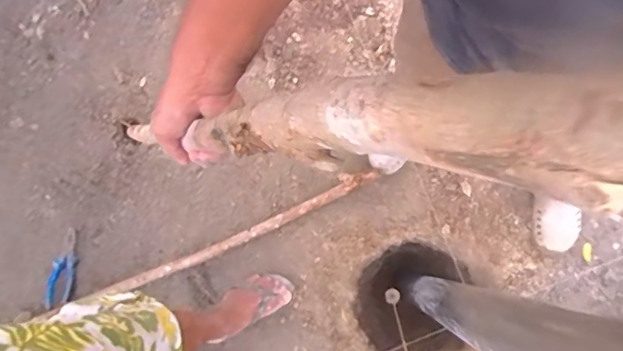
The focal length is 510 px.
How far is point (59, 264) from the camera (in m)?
1.252
